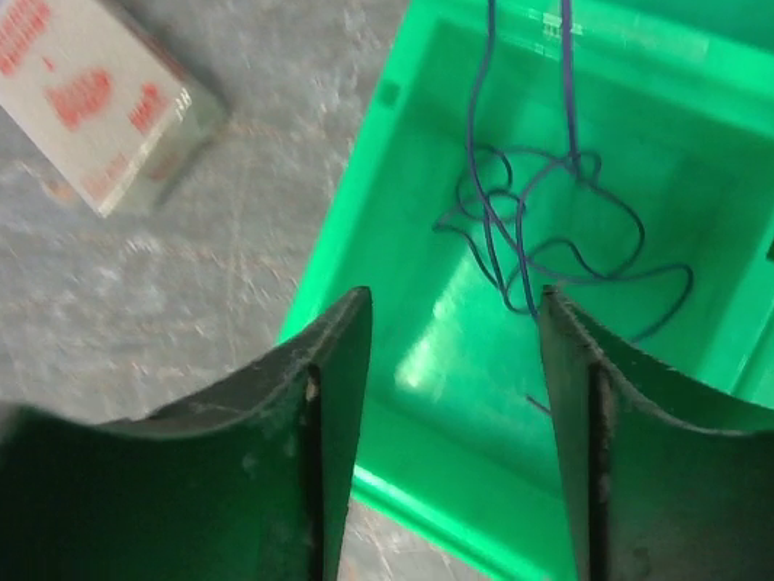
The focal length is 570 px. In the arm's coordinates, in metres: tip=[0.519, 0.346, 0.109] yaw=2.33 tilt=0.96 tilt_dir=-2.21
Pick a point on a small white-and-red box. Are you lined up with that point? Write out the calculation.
Small white-and-red box: pixel (102, 102)
Where the gripper would land if lowered straight down: (504, 288)
Gap right in the picture ≈ -0.174 m
Gap up in the picture ≈ 0.082 m
Picture right, in the arm's axes = (cos(yaw), sin(yaw)) = (cos(2.33), sin(2.33)) = (-0.688, 0.725)
Picture up, in the arm's axes = (-sin(yaw), cos(yaw)) = (-0.725, -0.688)
Move = gap right × picture right + gap up × picture up = -0.174 × (-0.688, 0.725) + 0.082 × (-0.725, -0.688) = (0.060, -0.183) m
Target = tip + move = (0.519, 0.346) + (0.060, -0.183) = (0.579, 0.163) m
Distance to move = √(0.060² + (-0.183)²) = 0.193 m
Lined up (within 0.02 m)? 0.193 ≥ 0.02, so no
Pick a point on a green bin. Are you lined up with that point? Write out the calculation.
Green bin: pixel (437, 365)
Where the gripper would land if lowered straight down: (504, 288)
Gap right in the picture ≈ -0.029 m
Gap up in the picture ≈ -0.032 m
Picture right, in the arm's axes = (cos(yaw), sin(yaw)) = (cos(2.33), sin(2.33)) = (-0.688, 0.725)
Picture up, in the arm's axes = (-sin(yaw), cos(yaw)) = (-0.725, -0.688)
Move = gap right × picture right + gap up × picture up = -0.029 × (-0.688, 0.725) + (-0.032) × (-0.725, -0.688) = (0.043, 0.001) m
Target = tip + move = (0.519, 0.346) + (0.043, 0.001) = (0.562, 0.347) m
Distance to move = √(0.043² + 0.001²) = 0.043 m
Lined up (within 0.02 m)? 0.043 ≥ 0.02, so no
